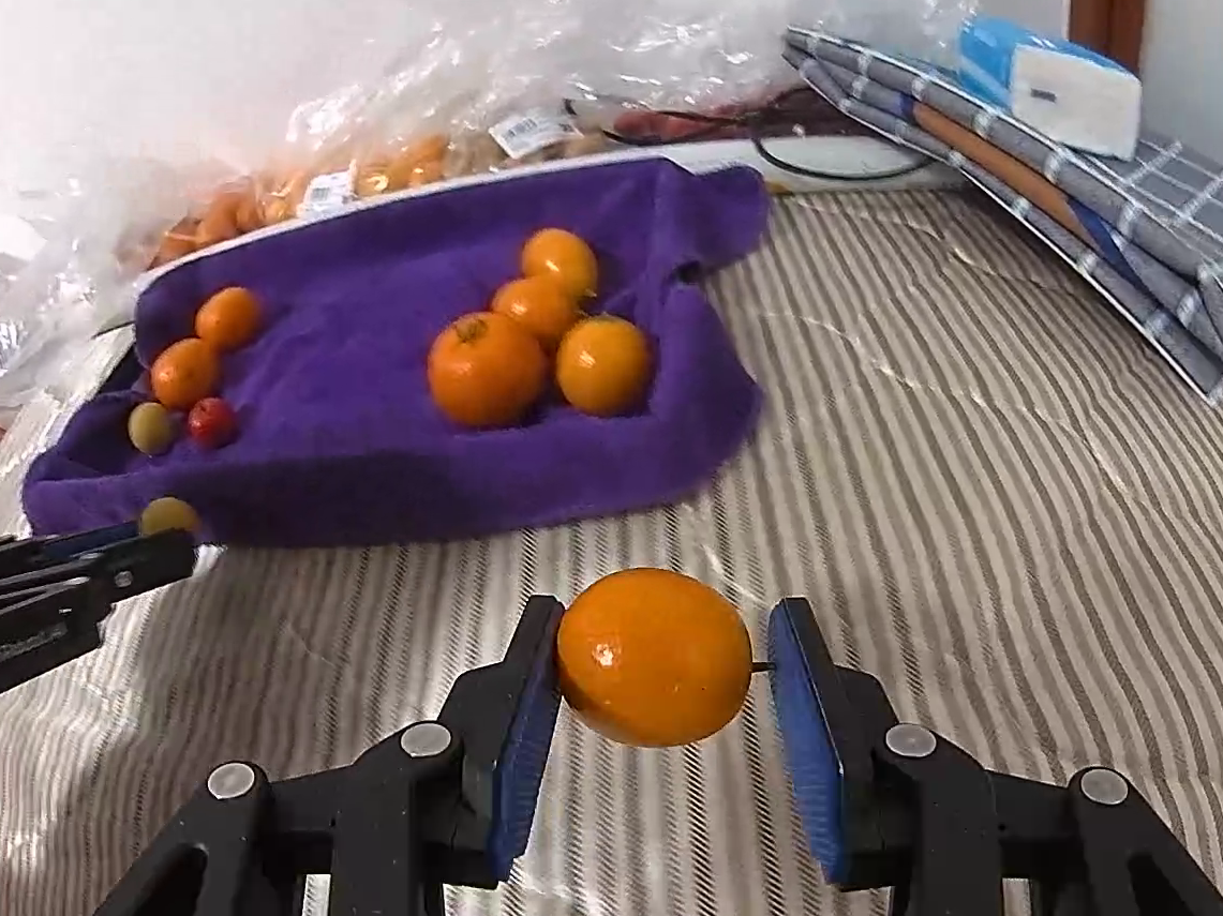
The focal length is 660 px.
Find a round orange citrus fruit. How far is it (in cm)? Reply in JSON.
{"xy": [603, 363], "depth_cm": 22.0}
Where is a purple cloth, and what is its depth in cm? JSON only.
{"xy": [342, 455], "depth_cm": 20.0}
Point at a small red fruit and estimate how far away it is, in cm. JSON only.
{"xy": [211, 421], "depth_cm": 25.7}
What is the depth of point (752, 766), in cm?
15.6
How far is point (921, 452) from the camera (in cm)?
22.1
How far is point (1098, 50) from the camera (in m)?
0.42
